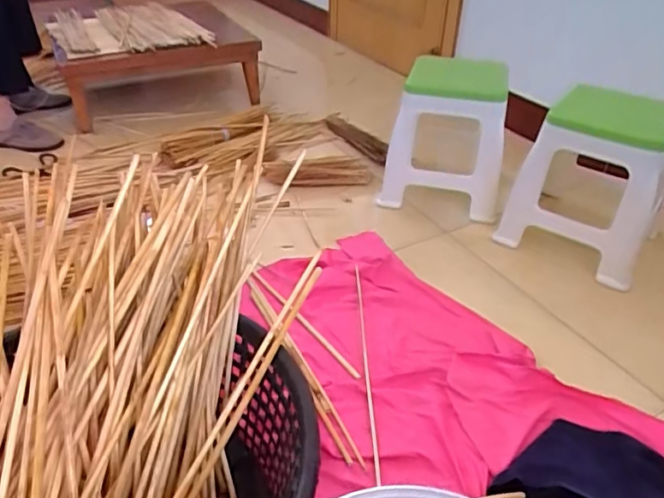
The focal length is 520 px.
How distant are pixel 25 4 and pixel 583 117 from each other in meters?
2.039

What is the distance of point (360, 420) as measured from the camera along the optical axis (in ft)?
2.885

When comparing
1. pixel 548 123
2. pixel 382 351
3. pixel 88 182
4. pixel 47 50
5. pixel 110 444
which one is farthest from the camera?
pixel 47 50

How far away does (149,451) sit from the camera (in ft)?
2.017

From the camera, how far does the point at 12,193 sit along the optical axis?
55.58 inches

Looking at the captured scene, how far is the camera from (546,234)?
1.206 metres

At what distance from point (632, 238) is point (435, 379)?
54.7 centimetres

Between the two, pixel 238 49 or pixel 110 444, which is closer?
pixel 110 444

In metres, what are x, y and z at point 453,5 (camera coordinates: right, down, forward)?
(0.449, -0.903, 1.952)

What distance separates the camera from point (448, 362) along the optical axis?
96.3cm

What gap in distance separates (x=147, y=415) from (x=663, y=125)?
3.632ft

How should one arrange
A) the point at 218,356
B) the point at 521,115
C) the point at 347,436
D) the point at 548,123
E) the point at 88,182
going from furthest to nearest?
1. the point at 88,182
2. the point at 521,115
3. the point at 548,123
4. the point at 347,436
5. the point at 218,356

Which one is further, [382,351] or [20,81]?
[20,81]

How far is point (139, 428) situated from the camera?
616 millimetres

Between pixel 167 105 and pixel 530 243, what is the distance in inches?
68.04

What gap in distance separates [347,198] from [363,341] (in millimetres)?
528

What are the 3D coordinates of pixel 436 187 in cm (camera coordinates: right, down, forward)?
(26.9, -15.7, 134.8)

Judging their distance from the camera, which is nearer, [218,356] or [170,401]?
[170,401]

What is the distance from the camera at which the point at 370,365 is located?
0.953 metres

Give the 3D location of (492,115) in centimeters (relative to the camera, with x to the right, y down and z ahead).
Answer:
(37.3, -31.0, 122.7)

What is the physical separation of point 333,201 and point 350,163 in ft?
0.503

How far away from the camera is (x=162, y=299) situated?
2.416 ft

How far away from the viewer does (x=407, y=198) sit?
1376 millimetres
